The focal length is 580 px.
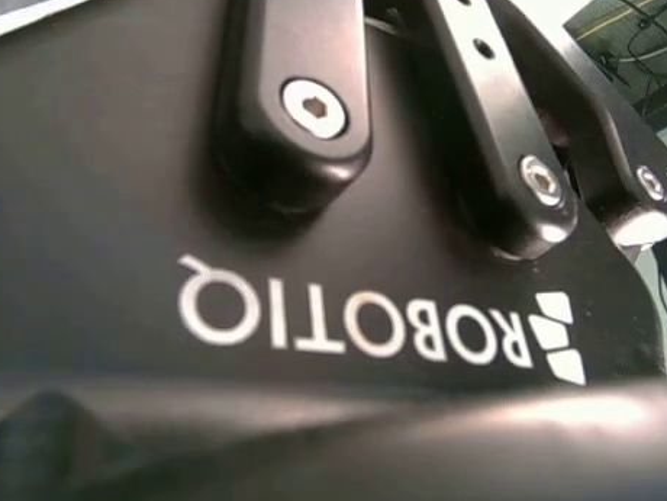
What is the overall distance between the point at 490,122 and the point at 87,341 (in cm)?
7.1

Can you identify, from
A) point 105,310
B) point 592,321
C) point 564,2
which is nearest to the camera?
point 105,310

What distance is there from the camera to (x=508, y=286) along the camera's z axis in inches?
3.65

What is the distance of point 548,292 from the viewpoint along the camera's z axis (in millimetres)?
96

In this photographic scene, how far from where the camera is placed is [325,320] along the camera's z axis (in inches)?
2.99

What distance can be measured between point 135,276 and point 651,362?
0.086 meters

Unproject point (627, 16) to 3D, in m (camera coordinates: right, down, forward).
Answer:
(0.607, -0.482, 1.116)

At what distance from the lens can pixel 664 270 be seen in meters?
1.191

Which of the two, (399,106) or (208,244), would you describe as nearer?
(208,244)

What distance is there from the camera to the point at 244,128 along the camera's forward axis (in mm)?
76

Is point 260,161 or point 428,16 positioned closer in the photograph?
point 260,161

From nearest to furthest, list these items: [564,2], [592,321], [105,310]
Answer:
[105,310]
[592,321]
[564,2]

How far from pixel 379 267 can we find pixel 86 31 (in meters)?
0.054

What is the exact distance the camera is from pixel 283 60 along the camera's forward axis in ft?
0.274

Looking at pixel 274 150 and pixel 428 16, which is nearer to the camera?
pixel 274 150

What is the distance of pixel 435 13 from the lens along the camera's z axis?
0.111m

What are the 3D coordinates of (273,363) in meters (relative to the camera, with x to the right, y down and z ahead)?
(-0.007, 0.013, 0.070)

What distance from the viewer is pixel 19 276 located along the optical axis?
2.50 inches

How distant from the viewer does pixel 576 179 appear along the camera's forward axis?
13.0cm

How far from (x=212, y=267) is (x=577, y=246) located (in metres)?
0.069

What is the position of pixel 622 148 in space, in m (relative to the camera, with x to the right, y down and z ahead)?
(0.065, -0.023, 0.125)
